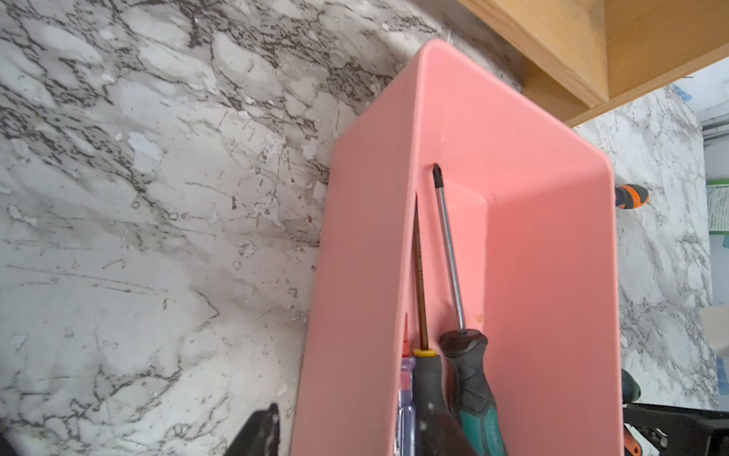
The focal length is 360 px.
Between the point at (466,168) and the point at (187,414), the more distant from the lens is the point at (466,168).
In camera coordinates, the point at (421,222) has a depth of 0.24 m.
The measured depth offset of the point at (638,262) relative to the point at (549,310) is 0.22 m.
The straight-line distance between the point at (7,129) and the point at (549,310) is 0.27 m.
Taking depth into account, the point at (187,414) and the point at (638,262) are 0.49 m apart.
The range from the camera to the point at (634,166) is 0.46 m.
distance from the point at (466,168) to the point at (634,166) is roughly 0.35 m
